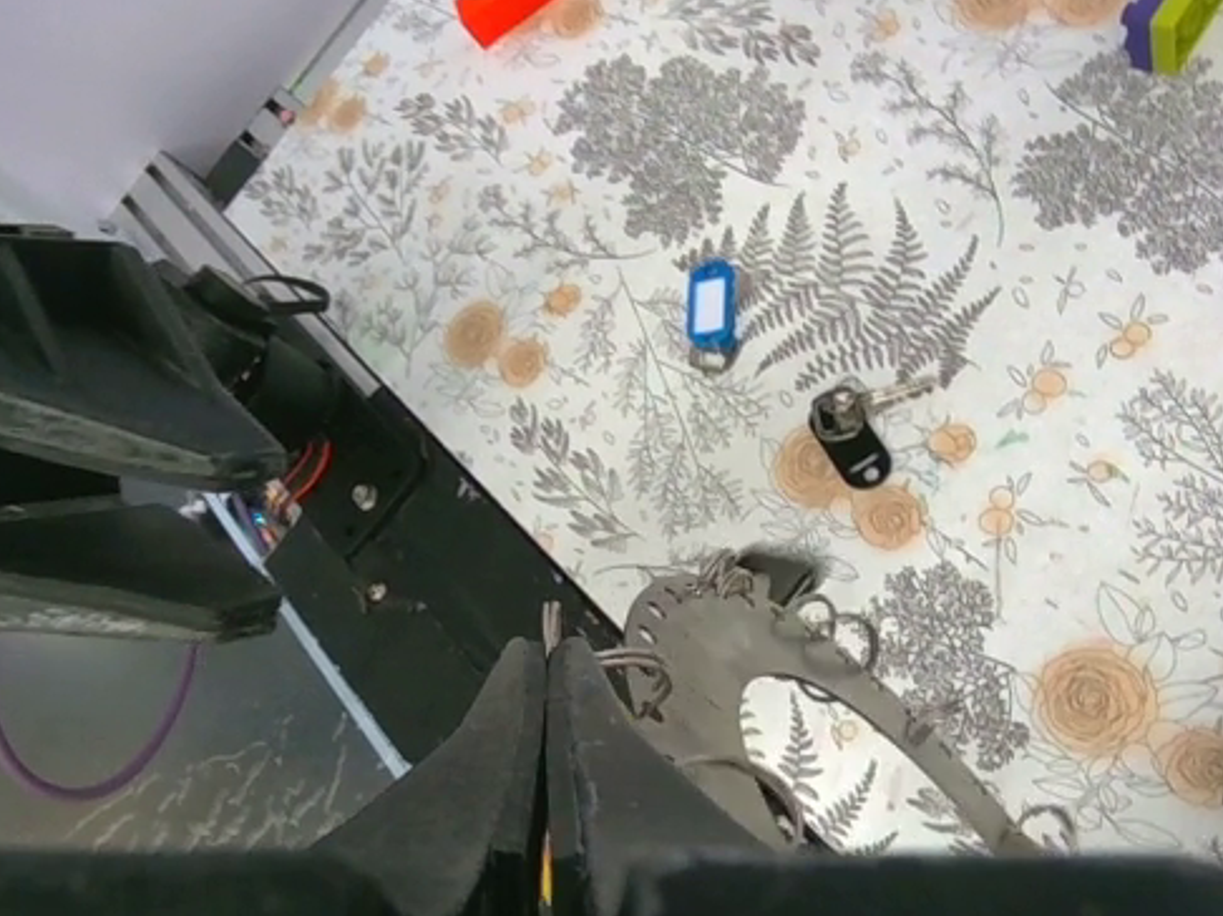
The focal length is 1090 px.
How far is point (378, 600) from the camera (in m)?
0.57
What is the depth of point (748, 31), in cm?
56.6
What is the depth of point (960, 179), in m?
0.48
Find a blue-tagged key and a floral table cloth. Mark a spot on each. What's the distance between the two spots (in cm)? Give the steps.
Blue-tagged key: at (710, 305), depth: about 52.1 cm
Floral table cloth: at (1206, 273), depth: about 41.9 cm
Gap in the image plane: about 17.8 cm
Depth gap = 52.1 - 41.9 = 10.2 cm
Distance = sqrt(gap in the image plane^2 + depth gap^2) = sqrt(17.8^2 + 10.2^2) = 20.5 cm
